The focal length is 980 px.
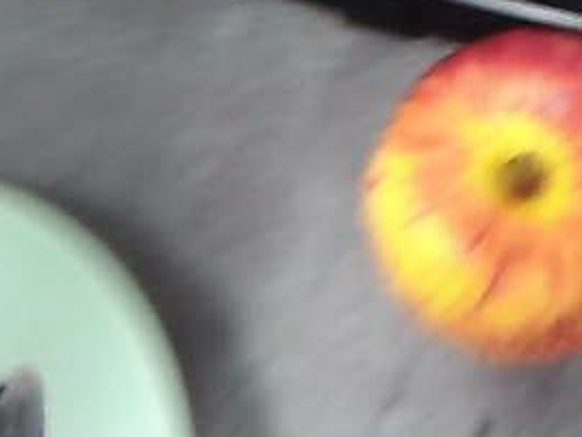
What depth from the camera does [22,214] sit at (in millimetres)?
274

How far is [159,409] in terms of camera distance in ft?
0.82

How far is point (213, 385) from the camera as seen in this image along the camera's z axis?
268 mm

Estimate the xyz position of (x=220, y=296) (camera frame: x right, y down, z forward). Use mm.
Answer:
(-19, 22, 276)

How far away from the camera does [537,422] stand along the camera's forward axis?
0.783ft

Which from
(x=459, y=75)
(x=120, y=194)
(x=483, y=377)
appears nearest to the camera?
(x=459, y=75)

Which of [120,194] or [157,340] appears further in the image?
[120,194]

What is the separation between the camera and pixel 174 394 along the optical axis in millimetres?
270

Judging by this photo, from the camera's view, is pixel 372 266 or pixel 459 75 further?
pixel 372 266

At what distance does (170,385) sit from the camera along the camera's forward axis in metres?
0.26

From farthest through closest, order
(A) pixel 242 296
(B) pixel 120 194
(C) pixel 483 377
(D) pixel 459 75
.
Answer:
(B) pixel 120 194
(A) pixel 242 296
(C) pixel 483 377
(D) pixel 459 75

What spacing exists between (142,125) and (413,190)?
12.7cm

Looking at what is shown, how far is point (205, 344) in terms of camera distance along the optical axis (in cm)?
27.2

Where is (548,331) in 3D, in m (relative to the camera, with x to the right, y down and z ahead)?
(0.053, 0.023, 0.197)

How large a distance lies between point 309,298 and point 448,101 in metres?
0.08

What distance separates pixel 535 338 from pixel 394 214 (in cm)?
3.9

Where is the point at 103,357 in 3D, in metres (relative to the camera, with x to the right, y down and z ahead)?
(-0.051, 0.038, 0.275)

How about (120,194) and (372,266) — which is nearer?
(372,266)

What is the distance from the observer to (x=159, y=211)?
0.953ft

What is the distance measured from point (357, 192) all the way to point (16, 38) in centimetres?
13.0

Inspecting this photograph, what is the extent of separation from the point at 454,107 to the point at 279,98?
9.8cm

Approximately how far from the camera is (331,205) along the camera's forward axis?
27.5 centimetres

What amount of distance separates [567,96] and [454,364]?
0.08m
